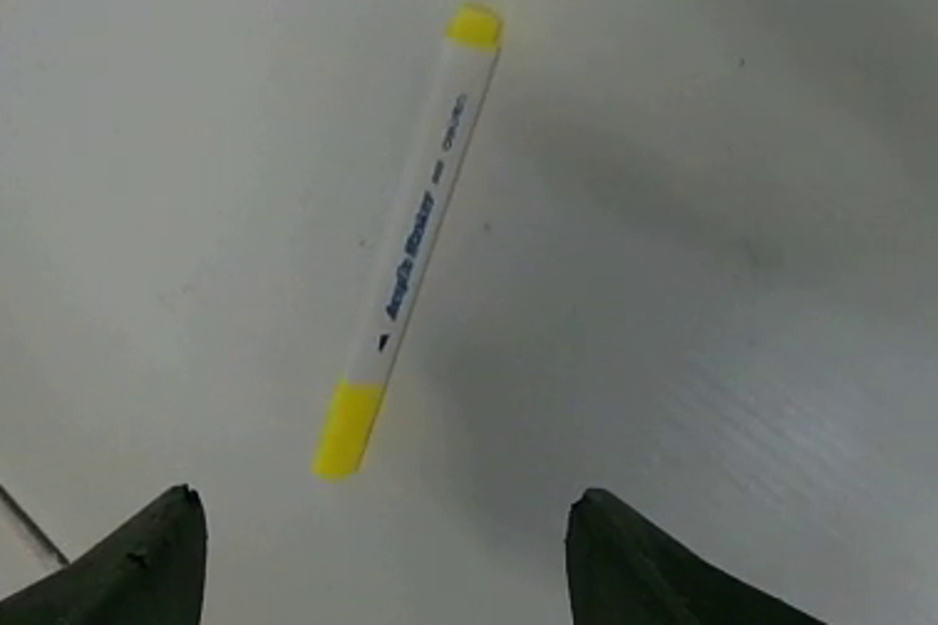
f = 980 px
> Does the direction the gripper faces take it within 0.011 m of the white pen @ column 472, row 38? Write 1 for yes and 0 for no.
0
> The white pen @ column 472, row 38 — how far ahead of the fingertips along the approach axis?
0.107 m
